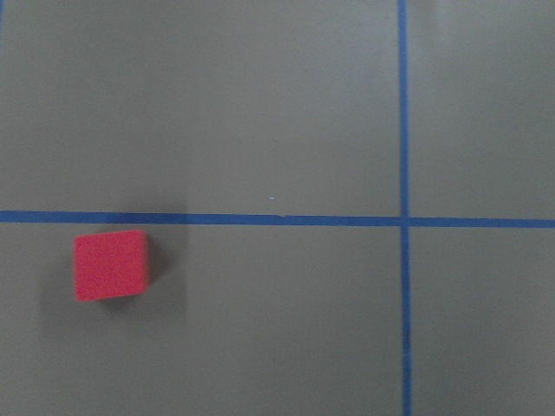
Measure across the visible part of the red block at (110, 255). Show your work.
Real span ≈ 5.2 cm
Edge pixels: (109, 232), (112, 296)
Span in the image = √((112 - 109)² + (296 - 232)²) = 64 px
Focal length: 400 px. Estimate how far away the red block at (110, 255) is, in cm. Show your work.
Distance = focal length · real span / span in the image = 400 · 5.2 / 64 = 32.5 cm
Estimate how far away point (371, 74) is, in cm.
43.9
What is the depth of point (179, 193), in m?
0.387
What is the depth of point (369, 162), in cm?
42.8
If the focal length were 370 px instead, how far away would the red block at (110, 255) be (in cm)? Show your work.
Distance = focal length · real span / span in the image = 370 · 5.2 / 64 = 30.1 cm
